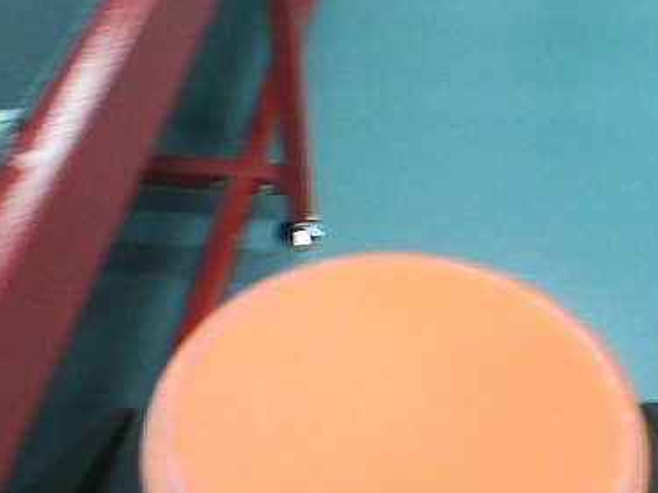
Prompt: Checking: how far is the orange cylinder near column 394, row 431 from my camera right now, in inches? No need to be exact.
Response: approx. 3 in

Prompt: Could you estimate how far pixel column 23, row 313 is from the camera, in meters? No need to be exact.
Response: approx. 0.47 m

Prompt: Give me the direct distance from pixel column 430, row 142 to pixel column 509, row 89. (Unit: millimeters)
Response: approx. 240 mm

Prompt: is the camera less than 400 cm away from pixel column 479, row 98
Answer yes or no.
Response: yes

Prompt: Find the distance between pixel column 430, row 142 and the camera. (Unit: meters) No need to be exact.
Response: approx. 1.68 m

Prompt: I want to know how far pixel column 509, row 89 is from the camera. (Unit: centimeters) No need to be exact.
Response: approx. 178 cm

